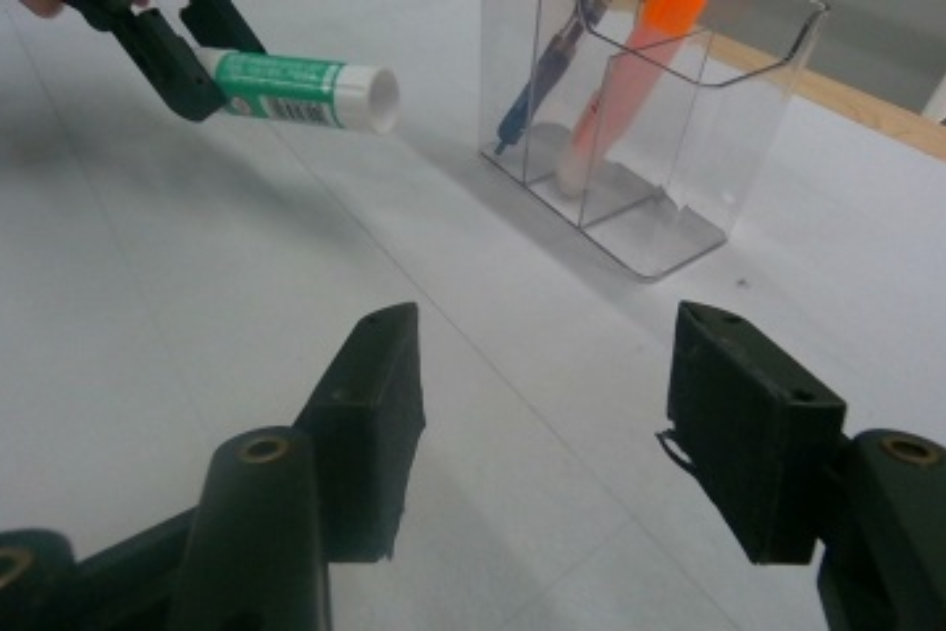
1. What's the z-distance of the holder seen at 650,195 from the camera?
21.6 cm
2. What would the green glue stick seen at 321,93 measure tip to tip?
7.4 cm
3. I'm wondering whether the green glue stick seen at 321,93 is less wide than 4 cm. Reply YES or NO.
YES
4. what is distance between the green glue stick seen at 321,93 and the holder seen at 650,195
13.2 cm
